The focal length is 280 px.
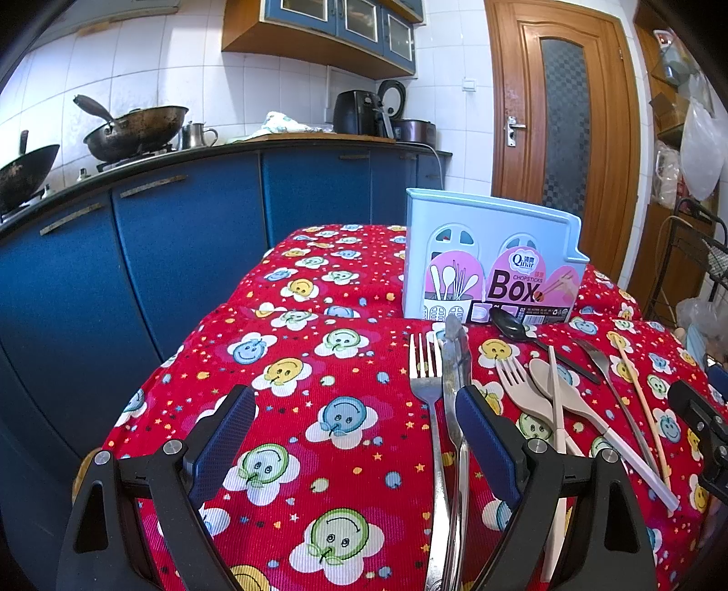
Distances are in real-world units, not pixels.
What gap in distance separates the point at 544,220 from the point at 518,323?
0.300ft

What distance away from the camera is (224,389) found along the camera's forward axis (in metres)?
0.174

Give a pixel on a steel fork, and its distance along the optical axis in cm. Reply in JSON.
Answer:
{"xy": [427, 387], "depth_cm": 17.5}

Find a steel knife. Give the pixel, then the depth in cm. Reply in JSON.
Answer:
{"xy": [452, 378], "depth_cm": 17.1}

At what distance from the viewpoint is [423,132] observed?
125.4cm

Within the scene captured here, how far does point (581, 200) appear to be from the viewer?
104.3cm

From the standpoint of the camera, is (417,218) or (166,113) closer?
(417,218)

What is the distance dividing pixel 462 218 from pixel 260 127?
1221 millimetres

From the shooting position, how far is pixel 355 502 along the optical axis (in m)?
0.111

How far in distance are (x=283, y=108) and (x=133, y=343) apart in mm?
1194

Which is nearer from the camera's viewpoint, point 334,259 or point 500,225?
point 500,225

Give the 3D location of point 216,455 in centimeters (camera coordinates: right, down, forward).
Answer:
(-4.4, 4.5, 7.2)

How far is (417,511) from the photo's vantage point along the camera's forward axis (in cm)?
10.5

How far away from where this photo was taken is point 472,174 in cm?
138.9

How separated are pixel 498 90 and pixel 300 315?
1.642m

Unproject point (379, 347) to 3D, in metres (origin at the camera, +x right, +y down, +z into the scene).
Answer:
(0.016, 0.027, 0.210)

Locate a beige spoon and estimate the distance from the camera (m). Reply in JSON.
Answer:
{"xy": [550, 387], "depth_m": 0.155}

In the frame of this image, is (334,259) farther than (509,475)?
Yes

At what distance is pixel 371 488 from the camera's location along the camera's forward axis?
0.118 meters

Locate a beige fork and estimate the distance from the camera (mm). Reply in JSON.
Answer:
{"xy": [516, 387], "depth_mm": 166}

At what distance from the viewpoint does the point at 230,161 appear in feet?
1.770

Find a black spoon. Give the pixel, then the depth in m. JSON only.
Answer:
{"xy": [513, 325], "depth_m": 0.212}
